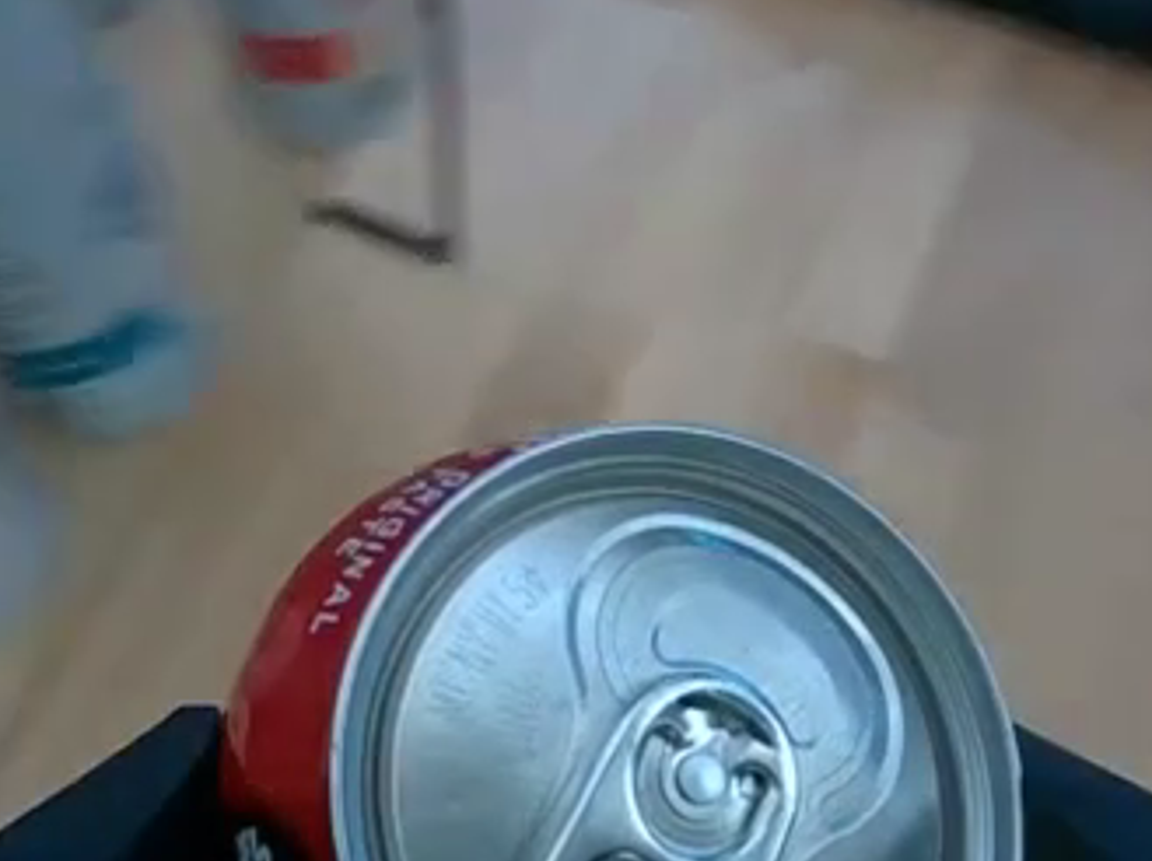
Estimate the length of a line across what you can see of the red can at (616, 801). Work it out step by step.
Physical size ~ 5.8 cm
Endpoints: (225, 801), (1020, 801)
Apparent size = 1020 - 225 = 795 px
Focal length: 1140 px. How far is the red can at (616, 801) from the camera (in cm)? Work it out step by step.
Depth = focal length * physical size / apparent size = 1140 * 5.8 / 795 = 8.3 cm
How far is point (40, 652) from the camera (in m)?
0.431
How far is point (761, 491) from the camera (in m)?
0.089
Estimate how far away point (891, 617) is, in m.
0.086
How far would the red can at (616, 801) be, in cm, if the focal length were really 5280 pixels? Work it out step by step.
Depth = focal length * physical size / apparent size = 5280 * 5.8 / 795 = 38.5 cm
